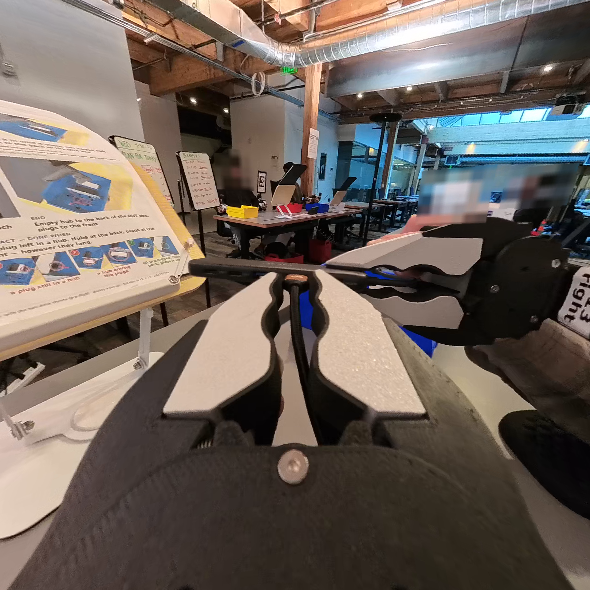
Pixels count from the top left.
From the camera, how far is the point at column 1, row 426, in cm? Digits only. 30.7
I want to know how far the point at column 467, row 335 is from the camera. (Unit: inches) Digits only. 7.1
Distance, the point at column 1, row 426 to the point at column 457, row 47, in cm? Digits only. 483.8
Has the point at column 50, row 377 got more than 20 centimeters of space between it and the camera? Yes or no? Yes.
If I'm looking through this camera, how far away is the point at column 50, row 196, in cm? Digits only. 27.7
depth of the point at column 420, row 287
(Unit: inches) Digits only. 7.5
